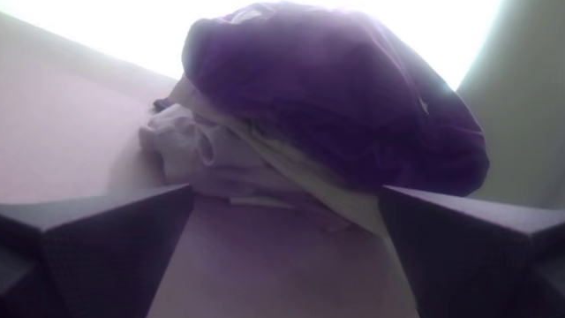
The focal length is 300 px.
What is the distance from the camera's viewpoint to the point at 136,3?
0.53m

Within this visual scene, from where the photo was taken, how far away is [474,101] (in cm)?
71.6

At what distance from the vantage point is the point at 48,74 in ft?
1.07

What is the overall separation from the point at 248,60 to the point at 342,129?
100mm

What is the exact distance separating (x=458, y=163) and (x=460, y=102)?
0.211 ft

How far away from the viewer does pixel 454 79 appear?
698 millimetres

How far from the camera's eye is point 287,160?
0.964 feet

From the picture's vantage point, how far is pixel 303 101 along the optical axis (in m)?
0.24

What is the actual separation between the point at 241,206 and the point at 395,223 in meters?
0.24

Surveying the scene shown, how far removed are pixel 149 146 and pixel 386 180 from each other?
0.24 metres

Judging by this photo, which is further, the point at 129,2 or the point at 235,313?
the point at 129,2

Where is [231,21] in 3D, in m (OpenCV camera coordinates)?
(-0.048, -0.125, 0.256)

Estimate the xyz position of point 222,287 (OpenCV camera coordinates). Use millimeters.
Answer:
(-47, 102, 221)

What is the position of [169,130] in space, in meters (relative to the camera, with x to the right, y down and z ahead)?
(-0.118, -0.027, 0.299)

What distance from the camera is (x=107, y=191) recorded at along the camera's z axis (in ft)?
0.79

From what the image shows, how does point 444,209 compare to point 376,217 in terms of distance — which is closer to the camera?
point 444,209

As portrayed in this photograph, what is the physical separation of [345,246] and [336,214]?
3.8cm

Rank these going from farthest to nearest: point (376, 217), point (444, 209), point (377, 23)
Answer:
1. point (376, 217)
2. point (377, 23)
3. point (444, 209)

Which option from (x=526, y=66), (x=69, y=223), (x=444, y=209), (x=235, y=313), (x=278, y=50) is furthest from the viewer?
(x=526, y=66)

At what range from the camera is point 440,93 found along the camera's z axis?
0.845 feet

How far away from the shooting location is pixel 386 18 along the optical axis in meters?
0.61

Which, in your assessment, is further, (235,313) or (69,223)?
(235,313)

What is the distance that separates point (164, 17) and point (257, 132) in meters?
0.45
